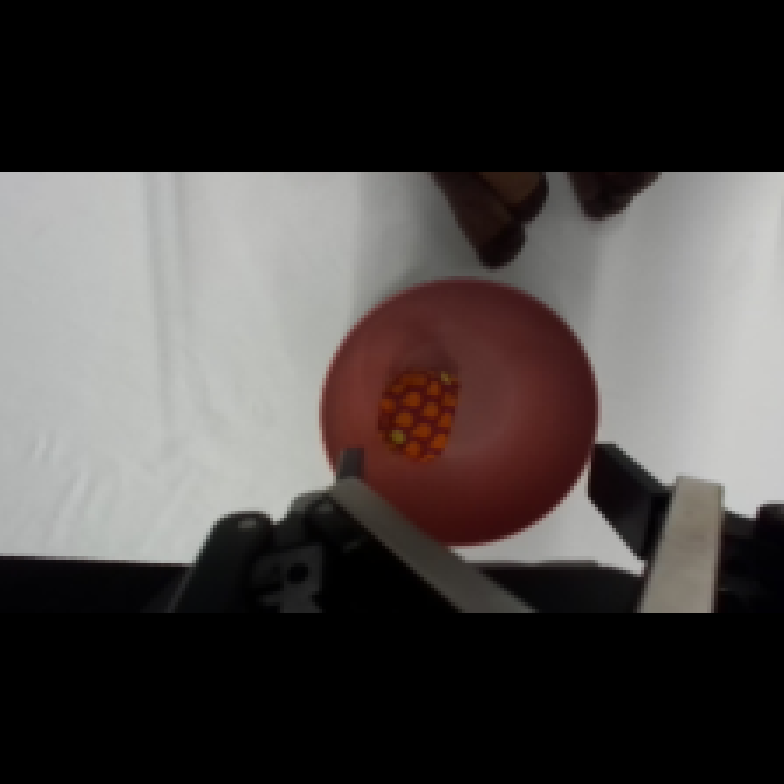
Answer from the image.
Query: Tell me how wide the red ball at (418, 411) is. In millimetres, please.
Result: about 52 mm
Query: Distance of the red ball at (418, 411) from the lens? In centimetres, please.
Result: about 29.8 cm
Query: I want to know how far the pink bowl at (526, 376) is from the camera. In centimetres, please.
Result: about 30.2 cm
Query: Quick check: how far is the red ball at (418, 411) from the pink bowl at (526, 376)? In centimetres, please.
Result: about 8.2 cm
